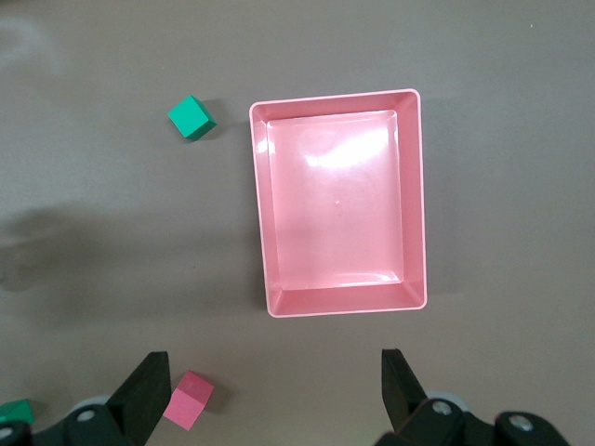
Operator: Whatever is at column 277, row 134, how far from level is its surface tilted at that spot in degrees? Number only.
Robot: 1
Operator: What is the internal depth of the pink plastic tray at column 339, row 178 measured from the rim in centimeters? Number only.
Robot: 9
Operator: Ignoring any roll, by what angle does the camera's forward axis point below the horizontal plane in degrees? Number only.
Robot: 81
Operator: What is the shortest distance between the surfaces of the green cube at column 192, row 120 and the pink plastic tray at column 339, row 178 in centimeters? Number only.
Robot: 7
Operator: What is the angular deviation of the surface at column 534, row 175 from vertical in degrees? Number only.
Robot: 90
